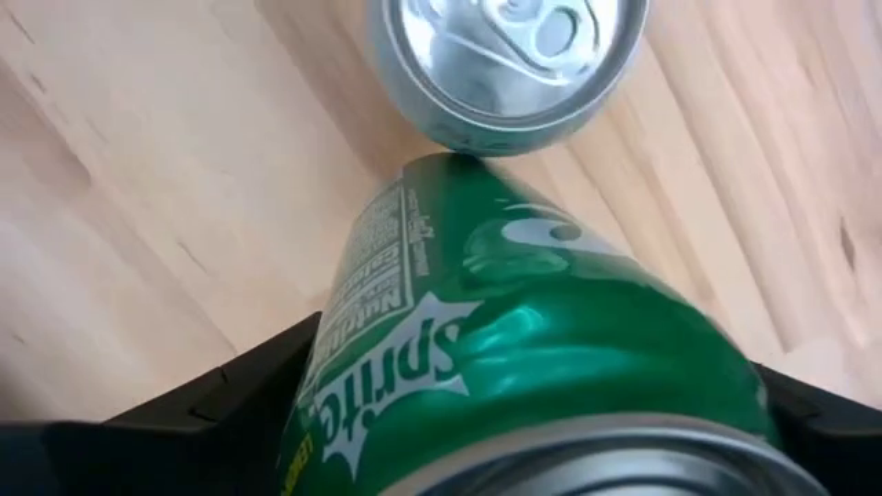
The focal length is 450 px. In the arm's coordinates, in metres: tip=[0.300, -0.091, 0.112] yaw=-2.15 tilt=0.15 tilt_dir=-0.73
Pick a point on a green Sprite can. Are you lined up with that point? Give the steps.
Green Sprite can: pixel (524, 343)
Going straight down, the gripper lands at: (453, 239)
Offset right in the image ≈ -0.001 m
Offset up in the image ≈ 0.018 m, after correcting for the viewing angle (in raw pixels, the point is below the landing spot)
Image right, in the arm's axes = (cos(yaw), sin(yaw)) = (cos(-2.15), sin(-2.15)) = (-0.547, -0.837)
Image up, in the arm's axes = (-sin(yaw), cos(yaw)) = (0.837, -0.547)
Move = offset right × image right + offset up × image up = -0.001 × (-0.547, -0.837) + 0.018 × (0.837, -0.547) = (0.016, -0.009) m
New position = tip + move = (0.300, -0.091) + (0.016, -0.009) = (0.316, -0.100) m
Distance to move = √(0.016² + (-0.009)²) = 0.018 m
Lined up (within 0.02 m)? 0.018 < 0.02, so yes
